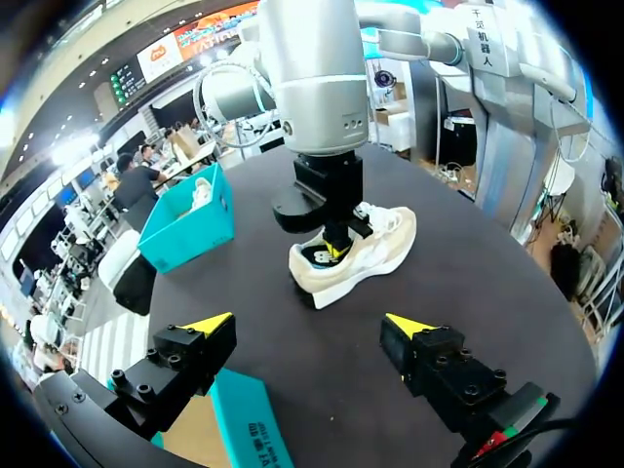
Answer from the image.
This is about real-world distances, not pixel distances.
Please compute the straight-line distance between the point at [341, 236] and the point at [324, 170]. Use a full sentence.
Taking depth into account, the point at [341, 236] and the point at [324, 170] are 4.6 inches apart.

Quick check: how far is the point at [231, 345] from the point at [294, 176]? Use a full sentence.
The point at [231, 345] and the point at [294, 176] are 28.5 inches apart.

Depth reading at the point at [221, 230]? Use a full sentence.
The camera sees the point at [221, 230] at a depth of 21.8 inches.

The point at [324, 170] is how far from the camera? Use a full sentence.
The point at [324, 170] has a depth from the camera of 8.4 inches.

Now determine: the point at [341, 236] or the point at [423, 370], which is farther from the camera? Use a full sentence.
Comparing the point at [341, 236] with the point at [423, 370], the object at greater depth is the point at [341, 236].

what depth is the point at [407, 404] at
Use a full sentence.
The range from the camera to the point at [407, 404] is 8.2 inches.

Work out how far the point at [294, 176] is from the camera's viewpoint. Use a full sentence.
The distance between the camera and the point at [294, 176] comes out to 29.7 inches.

